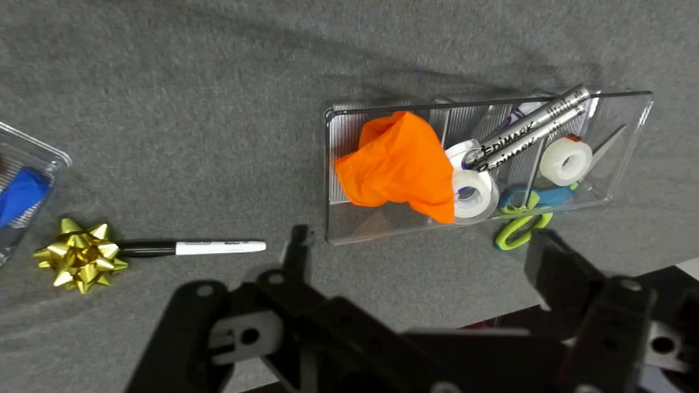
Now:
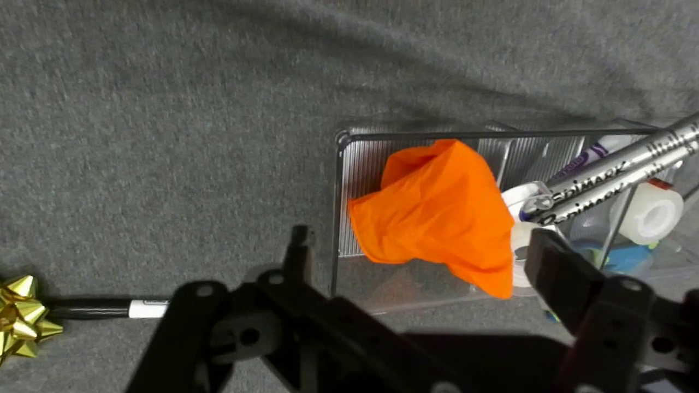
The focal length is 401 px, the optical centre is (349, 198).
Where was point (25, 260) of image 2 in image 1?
[99, 213]
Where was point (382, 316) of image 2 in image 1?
[366, 251]
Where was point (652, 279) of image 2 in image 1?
[579, 215]
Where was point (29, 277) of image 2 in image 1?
[104, 225]
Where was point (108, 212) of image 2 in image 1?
[159, 175]
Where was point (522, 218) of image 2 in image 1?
[464, 167]
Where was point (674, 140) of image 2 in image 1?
[563, 104]
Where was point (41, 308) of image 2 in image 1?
[116, 247]
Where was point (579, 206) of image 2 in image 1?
[504, 156]
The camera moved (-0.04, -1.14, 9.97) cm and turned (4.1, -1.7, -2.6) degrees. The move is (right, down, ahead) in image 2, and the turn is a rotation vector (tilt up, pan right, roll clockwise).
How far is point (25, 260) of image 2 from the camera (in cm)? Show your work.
Same point in image 1: (99, 213)
Lens distortion: small
Without the rotation = (99, 213) rotated by (-4.1, 1.7, 2.6) degrees = (113, 230)
Shift in x = 113 - 25 = 88 px
Pixels from centre = 113 - 349 = -236 px
Depth = (focal length * move right - pixels from centre * move ahead) / shift = (401 * (-0.04) - (-236) * 9.97) / 88 = (-16.04 - (-2352.92)) / 88 = 2336.88 / 88 = 26.6 cm
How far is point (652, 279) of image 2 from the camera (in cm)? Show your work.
Same point in image 1: (579, 215)
Lens distortion: small
Without the rotation = (579, 215) rotated by (-4.1, 1.7, 2.6) degrees = (595, 255)
Shift in x = 595 - 652 = -57 px
Pixels from centre = 595 - 349 = 246 px
Depth = (focal length * move right - pixels from centre * move ahead) / shift = (401 * (-0.04) - 246 * 9.97) / (-57) = (-16.04 - 2452.62) / (-57) = -2468.66 / (-57) = 43.3 cm
